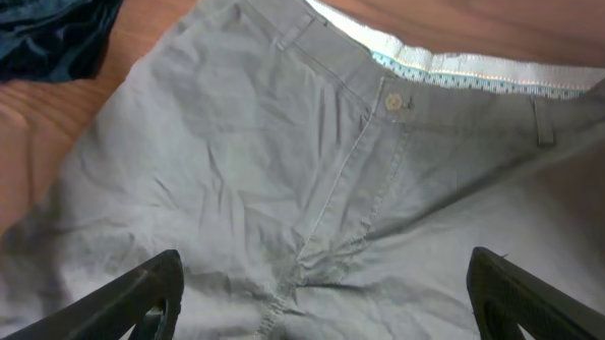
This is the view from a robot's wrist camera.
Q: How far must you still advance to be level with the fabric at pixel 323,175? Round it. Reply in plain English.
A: Depth-wise, along the approach, the fabric at pixel 323,175 lies in front of the fingers by 0.18 m.
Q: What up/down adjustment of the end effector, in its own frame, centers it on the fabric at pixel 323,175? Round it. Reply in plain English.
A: In the tool frame, the vertical correction needed to align with the fabric at pixel 323,175 is 0.06 m down.
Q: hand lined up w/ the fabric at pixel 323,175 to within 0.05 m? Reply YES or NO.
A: NO
